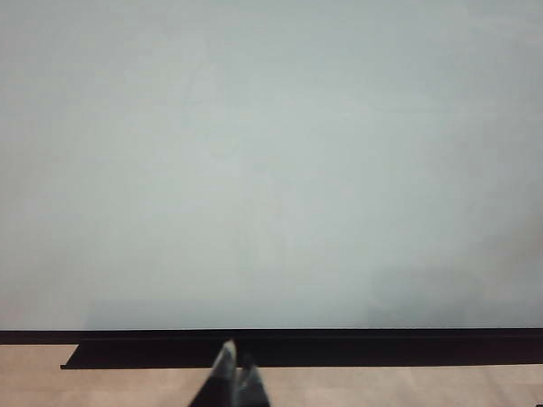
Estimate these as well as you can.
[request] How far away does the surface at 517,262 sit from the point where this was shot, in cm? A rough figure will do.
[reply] 57 cm
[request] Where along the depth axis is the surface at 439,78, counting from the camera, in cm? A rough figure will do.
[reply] 47 cm
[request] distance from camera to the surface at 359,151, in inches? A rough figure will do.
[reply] 20 in
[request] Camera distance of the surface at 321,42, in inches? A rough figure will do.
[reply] 18 in
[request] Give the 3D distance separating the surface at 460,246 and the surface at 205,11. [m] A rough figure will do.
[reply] 0.43 m
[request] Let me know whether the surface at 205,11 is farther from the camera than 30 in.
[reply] no
